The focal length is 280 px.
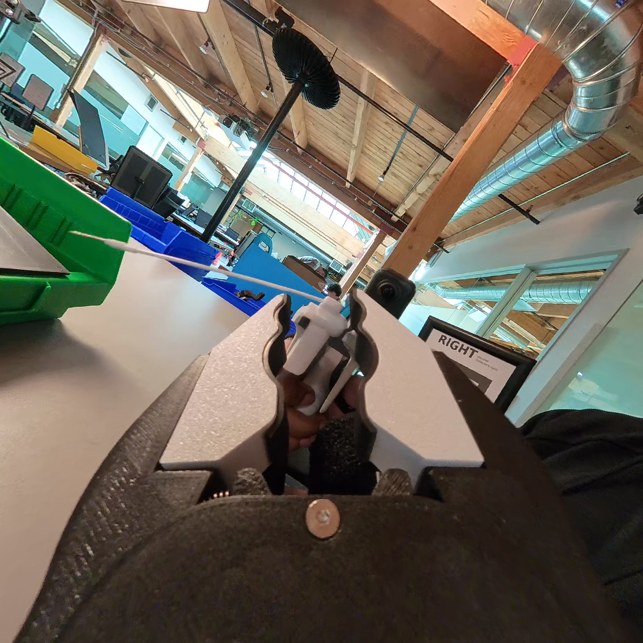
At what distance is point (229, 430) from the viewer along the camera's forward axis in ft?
0.228

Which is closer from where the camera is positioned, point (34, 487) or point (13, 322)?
point (34, 487)

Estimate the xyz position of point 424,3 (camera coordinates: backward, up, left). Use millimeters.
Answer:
(-1853, 2026, -659)

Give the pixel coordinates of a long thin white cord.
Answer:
(201, 266)

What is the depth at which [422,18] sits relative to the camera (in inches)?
73.47

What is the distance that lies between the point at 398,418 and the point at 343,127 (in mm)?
5461

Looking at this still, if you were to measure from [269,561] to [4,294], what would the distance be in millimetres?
225

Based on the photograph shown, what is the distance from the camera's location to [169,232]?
1.007 metres

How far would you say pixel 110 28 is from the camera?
4.942 m

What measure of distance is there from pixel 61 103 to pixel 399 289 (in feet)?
24.783

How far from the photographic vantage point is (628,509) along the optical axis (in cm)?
22.2

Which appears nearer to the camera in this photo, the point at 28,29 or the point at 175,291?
the point at 175,291

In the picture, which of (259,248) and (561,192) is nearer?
(259,248)

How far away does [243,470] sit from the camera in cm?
6.0

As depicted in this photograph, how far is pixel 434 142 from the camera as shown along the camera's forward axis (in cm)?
374.6

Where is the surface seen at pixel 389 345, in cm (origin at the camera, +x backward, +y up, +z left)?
(-9.6, -0.8, -2.3)

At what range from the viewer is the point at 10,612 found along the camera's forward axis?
0.095 m

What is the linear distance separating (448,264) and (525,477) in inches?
214.61

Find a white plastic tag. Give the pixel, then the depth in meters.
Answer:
[329,315], 0.149 meters
